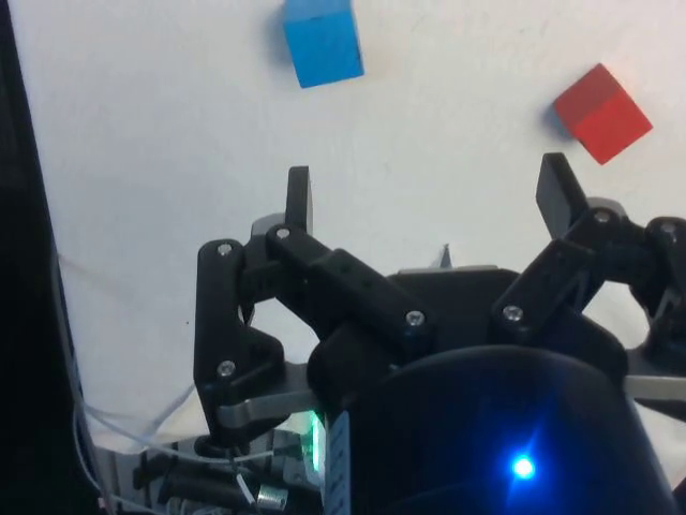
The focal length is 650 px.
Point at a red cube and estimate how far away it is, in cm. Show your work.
Location: (596, 109)
Edge pixels: (575, 84), (626, 146)
Apparent span = sqrt((626 - 575)^2 + (146 - 84)^2) = 80 px
True span: about 6.6 cm
Depth = focal length * true span / apparent span = 650 * 6.6 / 80 = 53.6 cm
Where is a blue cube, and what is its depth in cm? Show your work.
Location: (319, 29)
Edge pixels: (288, 45), (355, 32)
Apparent span = sqrt((355 - 288)^2 + (45 - 32)^2) = 68 px
True span: about 4.9 cm
Depth = focal length * true span / apparent span = 650 * 4.9 / 68 = 46.8 cm
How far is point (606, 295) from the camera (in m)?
0.698
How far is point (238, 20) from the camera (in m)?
0.504
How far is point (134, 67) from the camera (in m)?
0.525
